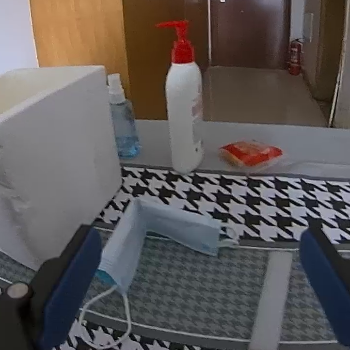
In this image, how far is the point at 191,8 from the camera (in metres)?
2.528

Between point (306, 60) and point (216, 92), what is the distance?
3.896ft

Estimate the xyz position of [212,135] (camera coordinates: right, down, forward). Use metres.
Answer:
(0.064, -0.065, 0.495)

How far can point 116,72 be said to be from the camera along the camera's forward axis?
1.449 meters

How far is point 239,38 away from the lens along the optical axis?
3421 mm

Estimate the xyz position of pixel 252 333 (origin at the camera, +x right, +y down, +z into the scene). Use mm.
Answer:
(58, 126, 203)

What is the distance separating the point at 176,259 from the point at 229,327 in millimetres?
91

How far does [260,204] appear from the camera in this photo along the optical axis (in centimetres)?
34.4

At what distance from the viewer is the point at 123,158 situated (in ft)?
1.488

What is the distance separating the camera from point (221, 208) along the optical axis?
345 millimetres

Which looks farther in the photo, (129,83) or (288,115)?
(288,115)

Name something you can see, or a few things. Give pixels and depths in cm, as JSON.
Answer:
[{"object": "counter", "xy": [345, 207], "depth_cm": 31.8}]

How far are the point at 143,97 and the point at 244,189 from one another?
141.3 cm

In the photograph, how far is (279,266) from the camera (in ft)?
0.841

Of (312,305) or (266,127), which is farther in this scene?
(266,127)

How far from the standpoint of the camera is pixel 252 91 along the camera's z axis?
2.836 meters

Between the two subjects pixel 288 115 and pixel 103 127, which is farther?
pixel 288 115

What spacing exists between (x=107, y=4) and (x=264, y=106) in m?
1.704
